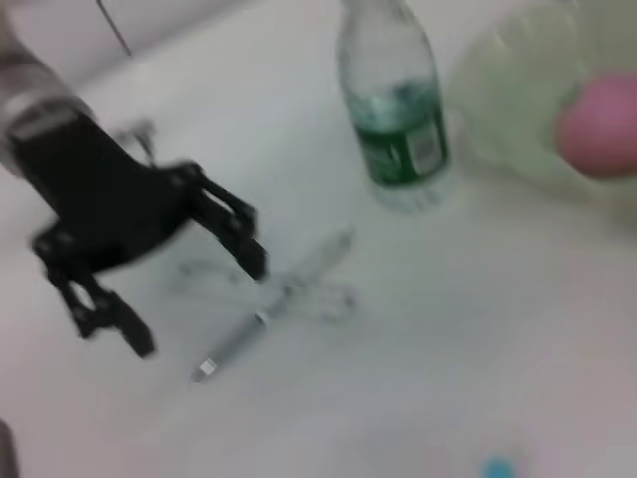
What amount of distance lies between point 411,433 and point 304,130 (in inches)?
12.04

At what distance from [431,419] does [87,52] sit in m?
0.620

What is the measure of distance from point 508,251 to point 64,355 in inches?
12.52

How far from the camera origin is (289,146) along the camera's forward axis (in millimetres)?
532

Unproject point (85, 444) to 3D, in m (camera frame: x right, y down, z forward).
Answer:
(-0.150, 0.127, 0.380)

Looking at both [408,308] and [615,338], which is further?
[408,308]

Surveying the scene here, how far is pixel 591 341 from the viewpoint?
32.6cm

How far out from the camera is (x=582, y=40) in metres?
0.452

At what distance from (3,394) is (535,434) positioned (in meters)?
0.356

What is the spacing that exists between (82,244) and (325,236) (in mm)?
190

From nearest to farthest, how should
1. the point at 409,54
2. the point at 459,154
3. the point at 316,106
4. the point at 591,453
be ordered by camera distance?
the point at 591,453 < the point at 409,54 < the point at 459,154 < the point at 316,106

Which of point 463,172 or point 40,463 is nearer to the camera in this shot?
point 40,463

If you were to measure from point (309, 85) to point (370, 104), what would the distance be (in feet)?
0.804

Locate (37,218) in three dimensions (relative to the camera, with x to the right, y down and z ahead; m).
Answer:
(-0.271, -0.021, 0.573)

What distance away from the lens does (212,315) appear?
0.421 metres

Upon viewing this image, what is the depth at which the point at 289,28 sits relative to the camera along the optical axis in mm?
693

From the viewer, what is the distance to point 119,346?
0.428 meters

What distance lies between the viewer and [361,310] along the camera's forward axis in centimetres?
38.5

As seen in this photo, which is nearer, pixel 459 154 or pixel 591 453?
pixel 591 453

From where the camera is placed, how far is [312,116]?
21.85 inches

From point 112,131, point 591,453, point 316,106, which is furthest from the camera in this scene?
point 112,131

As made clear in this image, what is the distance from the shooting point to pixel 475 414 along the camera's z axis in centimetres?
31.8

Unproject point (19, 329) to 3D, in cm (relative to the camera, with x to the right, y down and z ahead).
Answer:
(-23.7, 6.9, 47.2)
